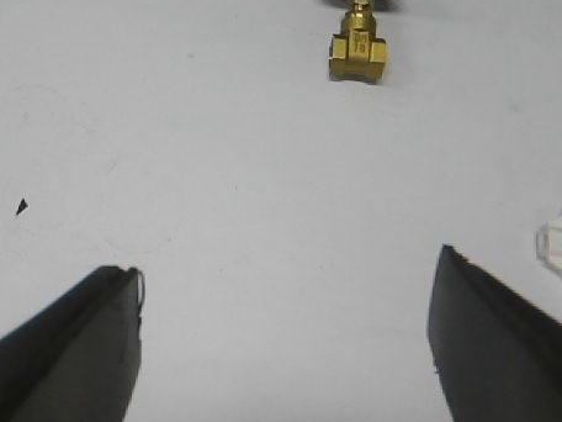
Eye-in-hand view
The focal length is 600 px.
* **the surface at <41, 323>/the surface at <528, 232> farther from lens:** The surface at <528, 232>
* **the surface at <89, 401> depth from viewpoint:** 9.7 centimeters
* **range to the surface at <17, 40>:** 38.2 centimeters
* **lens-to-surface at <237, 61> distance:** 38.8 centimeters
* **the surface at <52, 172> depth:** 35.4 centimeters
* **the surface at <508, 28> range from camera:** 41.0 centimeters
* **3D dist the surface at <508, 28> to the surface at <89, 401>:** 39.6 centimeters
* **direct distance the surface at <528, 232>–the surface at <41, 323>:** 32.4 centimeters
